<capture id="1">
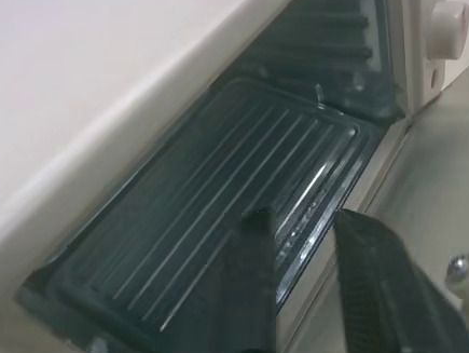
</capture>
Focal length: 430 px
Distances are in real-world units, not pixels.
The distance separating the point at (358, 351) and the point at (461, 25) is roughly 24.3 cm.
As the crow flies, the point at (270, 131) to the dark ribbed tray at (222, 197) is 7.0 cm.
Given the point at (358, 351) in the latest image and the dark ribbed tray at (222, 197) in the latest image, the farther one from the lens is the dark ribbed tray at (222, 197) in the latest image.
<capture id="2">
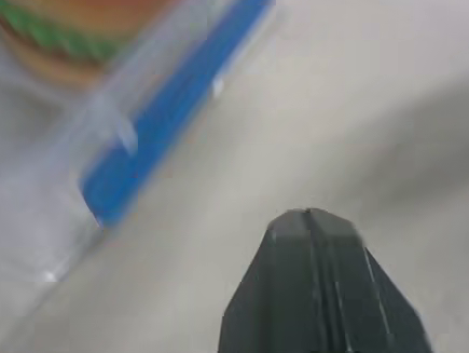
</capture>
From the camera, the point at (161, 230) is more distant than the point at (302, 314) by 12.8 cm.
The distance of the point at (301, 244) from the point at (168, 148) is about 14.4 cm.
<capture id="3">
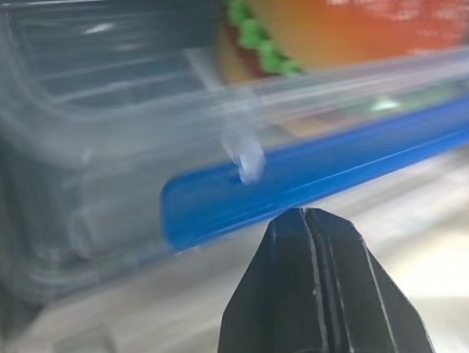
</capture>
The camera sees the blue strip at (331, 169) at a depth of 12.9 cm.
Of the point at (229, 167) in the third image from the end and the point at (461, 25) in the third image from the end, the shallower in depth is the point at (461, 25) in the third image from the end.
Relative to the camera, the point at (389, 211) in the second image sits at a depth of 20.7 cm.
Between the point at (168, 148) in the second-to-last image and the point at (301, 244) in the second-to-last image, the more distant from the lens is the point at (168, 148) in the second-to-last image.
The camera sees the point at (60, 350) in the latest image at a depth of 13.2 cm.
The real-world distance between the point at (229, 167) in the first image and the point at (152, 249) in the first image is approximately 8.5 cm.
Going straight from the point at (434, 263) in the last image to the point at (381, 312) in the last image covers 15.8 cm.
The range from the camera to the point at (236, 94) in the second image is 23.4 cm.
